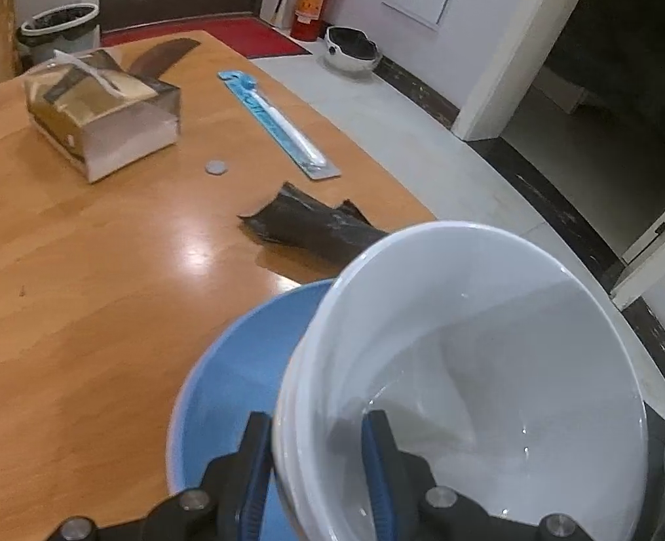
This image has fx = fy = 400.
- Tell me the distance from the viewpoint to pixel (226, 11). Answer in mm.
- 1794 mm
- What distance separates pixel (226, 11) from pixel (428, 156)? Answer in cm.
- 141.6 cm
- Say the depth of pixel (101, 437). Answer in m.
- 0.185 m
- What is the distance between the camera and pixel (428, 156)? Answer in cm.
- 135.7 cm
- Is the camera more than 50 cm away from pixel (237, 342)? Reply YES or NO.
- NO
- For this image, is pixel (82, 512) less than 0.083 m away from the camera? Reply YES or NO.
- NO
